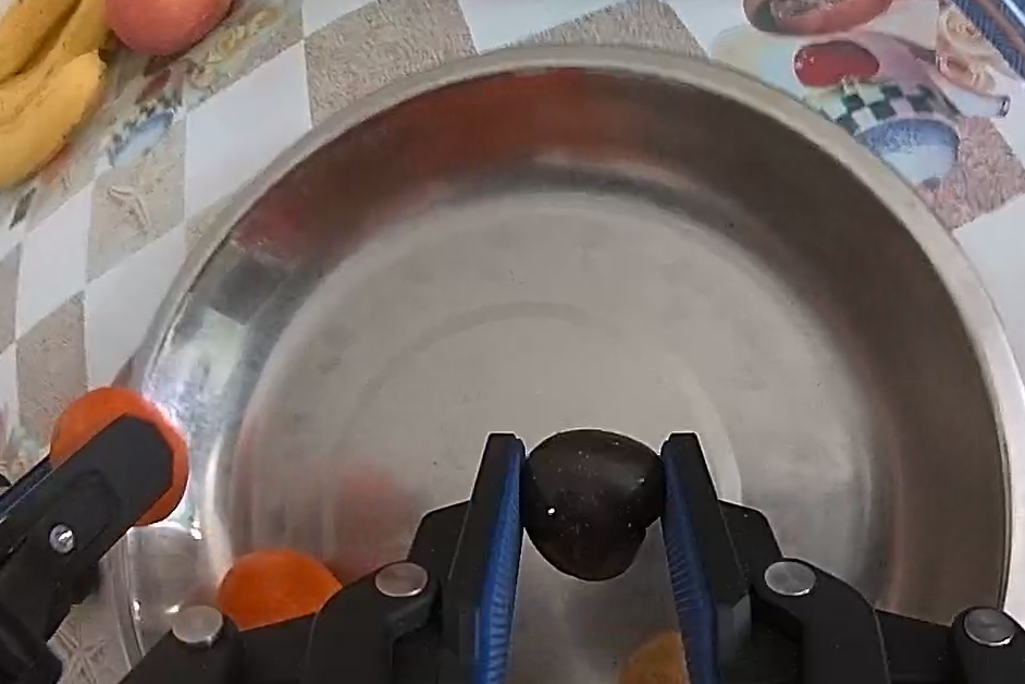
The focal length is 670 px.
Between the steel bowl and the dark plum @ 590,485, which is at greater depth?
steel bowl
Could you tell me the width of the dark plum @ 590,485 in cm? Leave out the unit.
2.4
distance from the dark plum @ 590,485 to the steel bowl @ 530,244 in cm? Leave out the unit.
9.1
